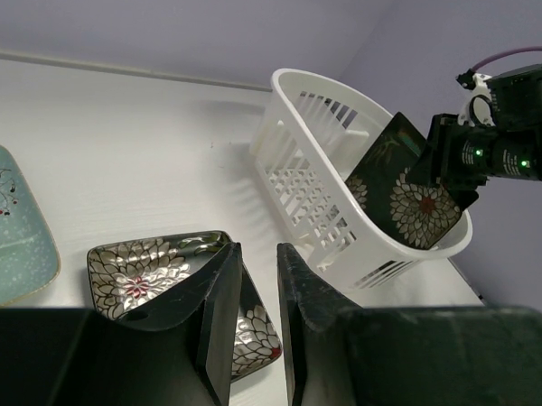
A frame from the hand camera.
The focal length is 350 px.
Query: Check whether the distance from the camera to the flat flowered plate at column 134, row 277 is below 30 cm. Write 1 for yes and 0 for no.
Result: 0
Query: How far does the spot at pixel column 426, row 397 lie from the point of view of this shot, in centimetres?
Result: Roughly 2.9 cm from the viewpoint.
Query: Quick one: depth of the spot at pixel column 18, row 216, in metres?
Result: About 0.384 m.
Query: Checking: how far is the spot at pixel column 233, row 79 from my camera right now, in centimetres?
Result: I'd say 86.9 cm.
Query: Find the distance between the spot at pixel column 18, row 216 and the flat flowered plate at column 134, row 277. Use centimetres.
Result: approx 14.1 cm
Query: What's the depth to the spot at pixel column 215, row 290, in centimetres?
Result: Around 9.0 cm.
